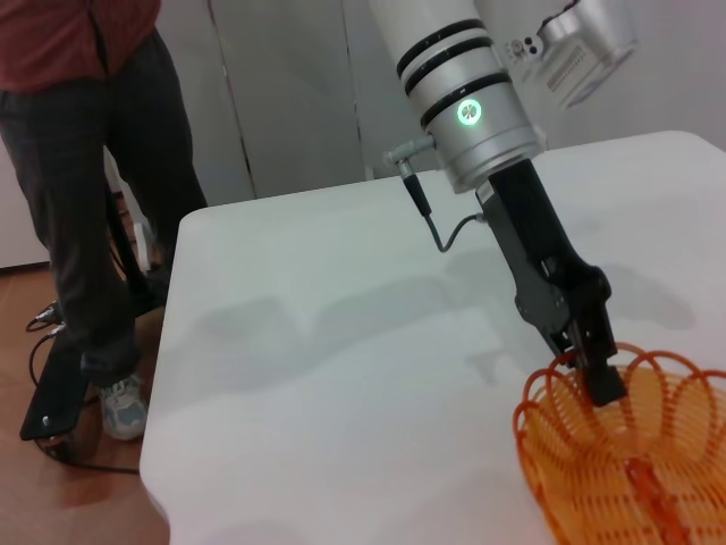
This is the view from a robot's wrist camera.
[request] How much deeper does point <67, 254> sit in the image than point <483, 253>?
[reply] 0.64 metres
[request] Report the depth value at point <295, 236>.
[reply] 0.70 metres
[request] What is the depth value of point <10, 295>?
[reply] 2.07 metres
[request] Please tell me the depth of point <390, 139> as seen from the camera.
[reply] 1.93 metres
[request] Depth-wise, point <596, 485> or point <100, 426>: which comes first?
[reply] point <596, 485>
